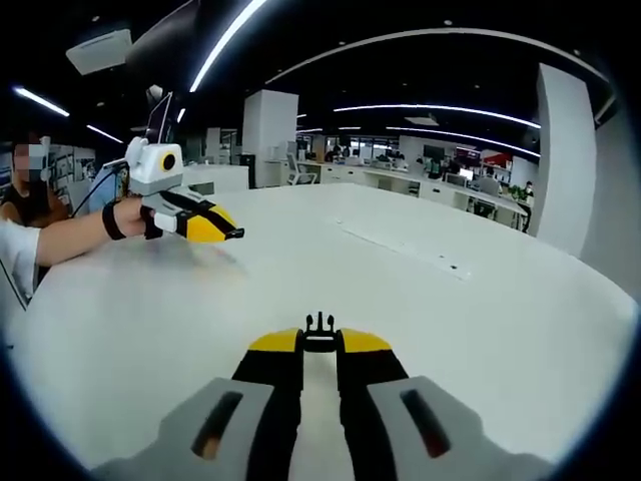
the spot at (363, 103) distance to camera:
169.1 in
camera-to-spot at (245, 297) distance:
7.7 in
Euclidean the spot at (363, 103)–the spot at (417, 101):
52.3 in
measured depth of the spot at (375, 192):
37.1 in
